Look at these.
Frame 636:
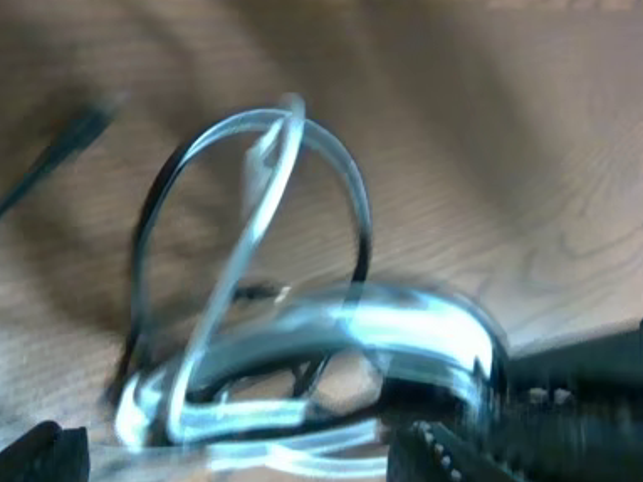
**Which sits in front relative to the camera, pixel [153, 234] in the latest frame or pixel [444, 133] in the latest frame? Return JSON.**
{"estimate": "pixel [153, 234] in the latest frame"}

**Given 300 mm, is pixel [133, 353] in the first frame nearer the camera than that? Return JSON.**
{"estimate": true}

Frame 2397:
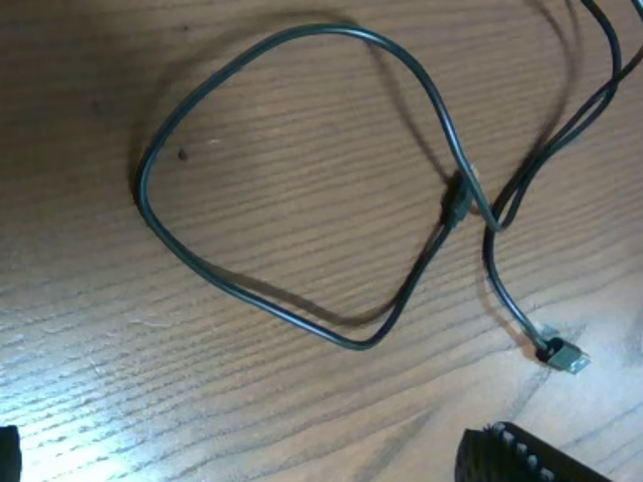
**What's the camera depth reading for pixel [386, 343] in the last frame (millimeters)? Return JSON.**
{"estimate_mm": 223}

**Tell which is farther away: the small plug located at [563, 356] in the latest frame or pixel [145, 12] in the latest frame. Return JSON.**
{"estimate": "small plug located at [563, 356] in the latest frame"}

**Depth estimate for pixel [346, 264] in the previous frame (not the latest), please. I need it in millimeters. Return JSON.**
{"estimate_mm": 289}

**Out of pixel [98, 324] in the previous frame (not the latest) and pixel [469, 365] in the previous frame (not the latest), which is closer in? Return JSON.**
{"estimate": "pixel [469, 365] in the previous frame (not the latest)"}

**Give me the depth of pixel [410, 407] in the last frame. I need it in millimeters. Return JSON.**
{"estimate_mm": 232}

